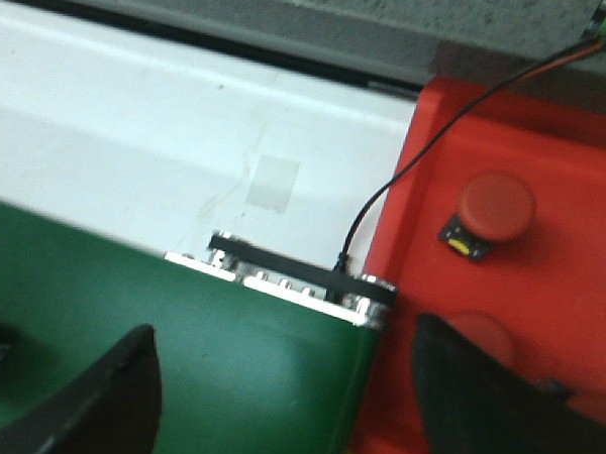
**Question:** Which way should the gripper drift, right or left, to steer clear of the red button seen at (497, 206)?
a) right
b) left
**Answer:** b)

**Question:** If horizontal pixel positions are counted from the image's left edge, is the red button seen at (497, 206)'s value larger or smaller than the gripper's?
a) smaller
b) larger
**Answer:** b)

